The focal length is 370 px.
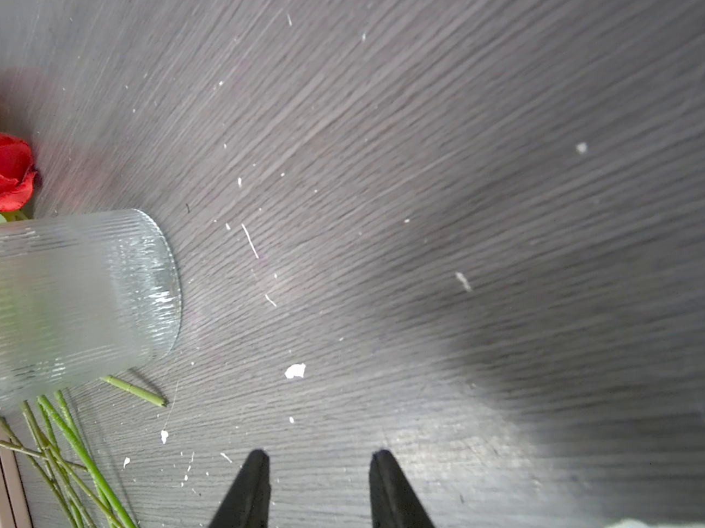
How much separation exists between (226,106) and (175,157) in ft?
0.152

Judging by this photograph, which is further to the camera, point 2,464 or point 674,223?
point 2,464

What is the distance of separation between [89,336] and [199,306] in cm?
5.0

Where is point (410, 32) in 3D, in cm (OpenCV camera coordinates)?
(1.6, -6.3, 10.6)

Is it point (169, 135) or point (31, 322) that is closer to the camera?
point (31, 322)

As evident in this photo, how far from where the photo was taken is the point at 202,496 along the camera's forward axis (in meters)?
0.214

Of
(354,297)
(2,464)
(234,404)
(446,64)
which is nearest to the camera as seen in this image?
(446,64)

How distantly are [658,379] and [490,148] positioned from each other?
64mm

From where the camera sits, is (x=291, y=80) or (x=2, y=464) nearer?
(x=291, y=80)

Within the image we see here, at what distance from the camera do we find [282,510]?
17.3 centimetres

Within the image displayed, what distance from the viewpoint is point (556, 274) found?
9.6cm

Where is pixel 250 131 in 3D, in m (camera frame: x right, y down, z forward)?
(-0.043, -0.051, 0.148)

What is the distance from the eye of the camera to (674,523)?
9.1 cm

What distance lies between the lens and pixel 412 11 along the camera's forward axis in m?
0.105

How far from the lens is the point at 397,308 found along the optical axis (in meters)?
0.123

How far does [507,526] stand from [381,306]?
0.071 meters

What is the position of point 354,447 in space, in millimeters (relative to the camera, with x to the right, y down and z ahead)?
(0, 66, 142)

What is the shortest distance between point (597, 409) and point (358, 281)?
0.073m

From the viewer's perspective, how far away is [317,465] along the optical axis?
15.5 centimetres

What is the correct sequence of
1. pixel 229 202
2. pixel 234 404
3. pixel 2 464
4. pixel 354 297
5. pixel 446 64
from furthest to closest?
pixel 2 464, pixel 234 404, pixel 229 202, pixel 354 297, pixel 446 64

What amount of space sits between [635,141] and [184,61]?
17.3 centimetres

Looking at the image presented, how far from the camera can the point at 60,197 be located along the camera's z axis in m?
0.272

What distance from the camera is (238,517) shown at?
2.80 inches
